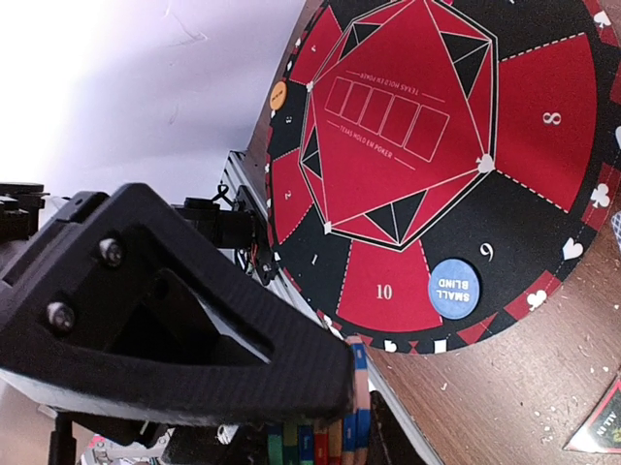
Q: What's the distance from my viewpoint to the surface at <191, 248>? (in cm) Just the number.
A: 7.8
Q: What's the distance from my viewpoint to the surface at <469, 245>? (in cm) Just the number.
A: 23.8
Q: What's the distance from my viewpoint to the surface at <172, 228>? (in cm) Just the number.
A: 8.1
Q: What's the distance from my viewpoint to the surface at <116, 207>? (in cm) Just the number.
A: 8.0
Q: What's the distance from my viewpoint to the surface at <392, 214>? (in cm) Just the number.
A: 30.6
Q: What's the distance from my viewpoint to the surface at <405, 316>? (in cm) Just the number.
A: 28.5
